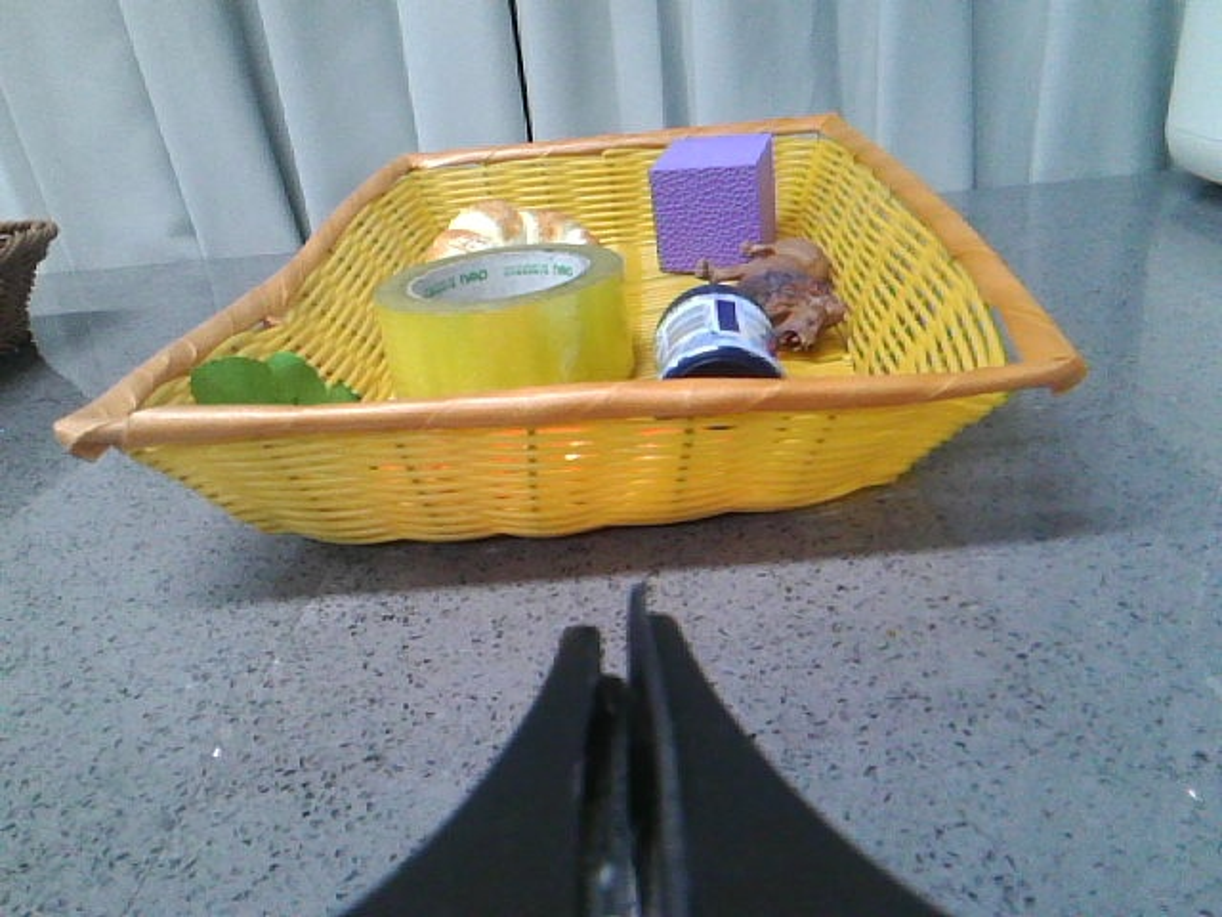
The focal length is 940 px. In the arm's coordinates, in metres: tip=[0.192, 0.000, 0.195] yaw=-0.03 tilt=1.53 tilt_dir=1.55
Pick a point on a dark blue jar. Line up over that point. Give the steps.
Dark blue jar: pixel (716, 337)
Where the gripper would land: below the image
Gap right in the image ≈ 0.031 m
Gap up in the image ≈ 0.214 m
Image right, in the arm's axes = (cos(yaw), sin(yaw)) = (cos(-0.03), sin(-0.03)) = (1.000, -0.030)
Image up, in the arm's axes = (-sin(yaw), cos(yaw)) = (0.030, 1.000)
Move = gap right × image right + gap up × image up = 0.031 × (1.000, -0.030) + 0.214 × (0.030, 1.000) = (0.037, 0.213) m
Goal = tip + move = (0.192, 0.000) + (0.037, 0.213) = (0.229, 0.213) m
Length of the move = √(0.037² + 0.213²) = 0.216 m
Lined up before the move (within 0.02 m)? 0.216 ≥ 0.02, so no
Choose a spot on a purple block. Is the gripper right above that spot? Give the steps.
Purple block: pixel (713, 203)
Where the gripper would land: below the image
Gap right in the image ≈ 0.050 m
Gap up in the image ≈ 0.428 m
Image right, in the arm's axes = (cos(yaw), sin(yaw)) = (cos(-0.03), sin(-0.03)) = (1.000, -0.030)
Image up, in the arm's axes = (-sin(yaw), cos(yaw)) = (0.030, 1.000)
Move = gap right × image right + gap up × image up = 0.050 × (1.000, -0.030) + 0.428 × (0.030, 1.000) = (0.063, 0.426) m
Goal = tip + move = (0.192, 0.000) + (0.063, 0.426) = (0.255, 0.426) m
Length of the move = √(0.063² + 0.426²) = 0.431 m
Lined up (within 0.02 m)? 0.431 ≥ 0.02, so no
